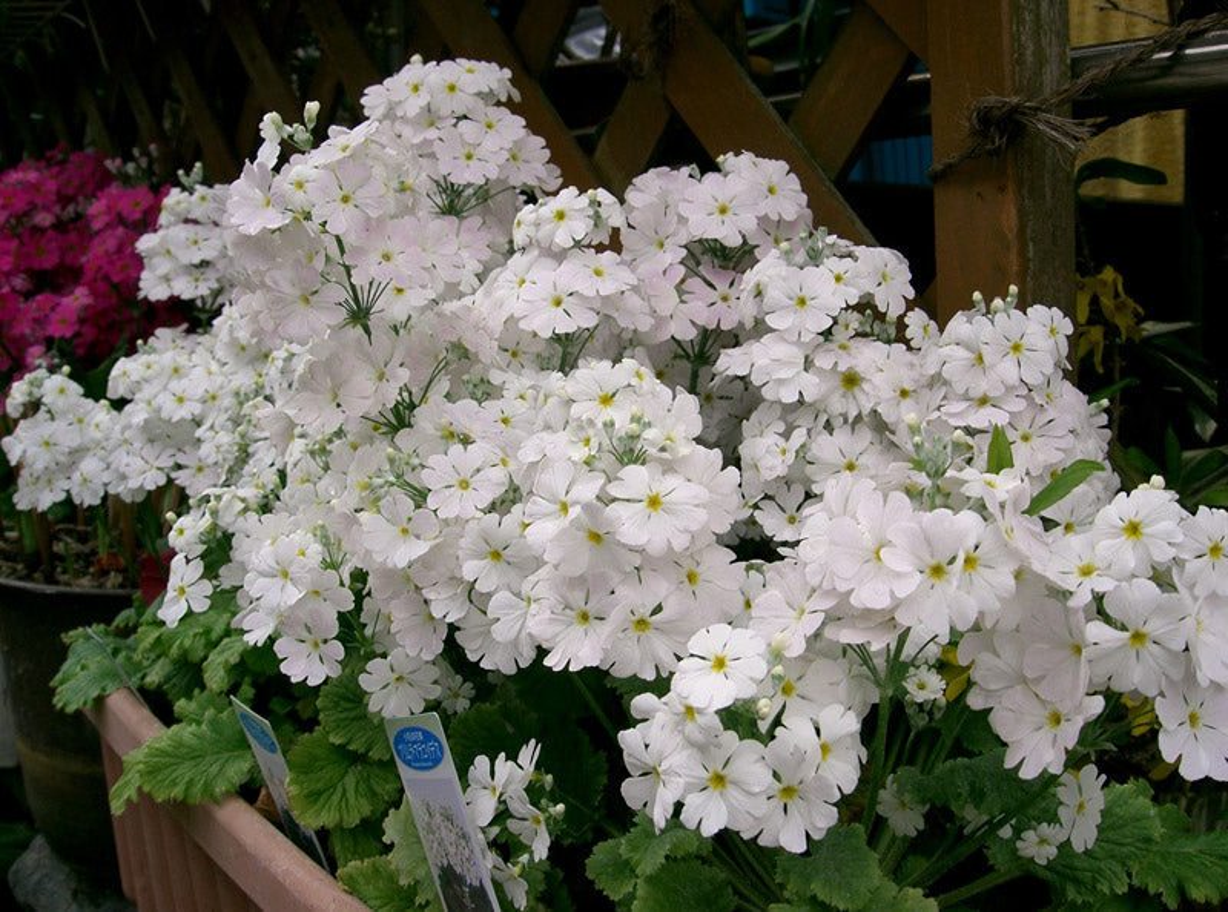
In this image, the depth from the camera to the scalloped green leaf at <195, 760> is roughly 93.2 cm.
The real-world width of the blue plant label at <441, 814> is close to 2.2 cm.
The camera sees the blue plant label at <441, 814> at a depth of 76.7 cm.
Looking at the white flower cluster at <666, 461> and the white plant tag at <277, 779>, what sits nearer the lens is the white flower cluster.
